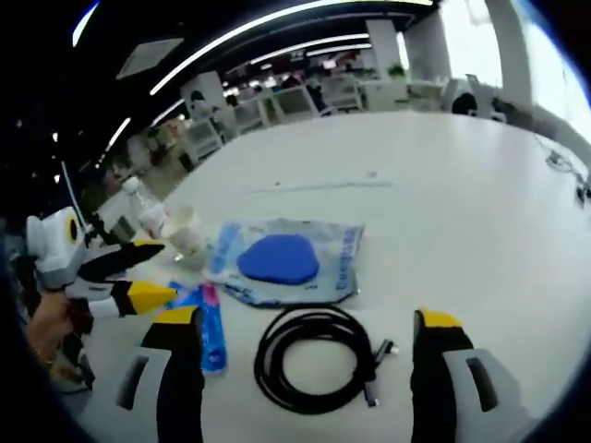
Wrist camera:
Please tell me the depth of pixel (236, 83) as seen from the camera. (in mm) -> around 2617 mm
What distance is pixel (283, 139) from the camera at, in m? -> around 0.664 m
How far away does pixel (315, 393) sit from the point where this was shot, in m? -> around 0.128 m
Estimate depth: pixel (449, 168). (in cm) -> around 31.3 cm
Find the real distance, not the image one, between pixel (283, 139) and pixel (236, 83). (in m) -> around 3.119 m
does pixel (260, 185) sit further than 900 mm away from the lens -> no
